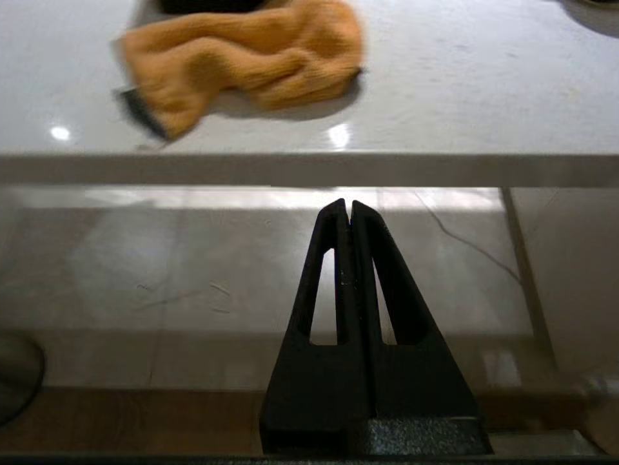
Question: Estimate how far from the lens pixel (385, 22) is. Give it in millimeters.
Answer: It's 361 millimeters away.

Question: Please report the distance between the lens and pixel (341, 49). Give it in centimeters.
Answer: 28.5 centimeters.

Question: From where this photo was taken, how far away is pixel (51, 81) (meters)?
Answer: Roughly 0.313 meters from the viewpoint.

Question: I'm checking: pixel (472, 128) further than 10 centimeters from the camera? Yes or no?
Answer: yes

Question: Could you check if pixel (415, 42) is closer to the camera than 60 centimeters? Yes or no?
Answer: yes

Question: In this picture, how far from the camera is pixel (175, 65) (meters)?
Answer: It's roughly 0.267 meters from the lens.

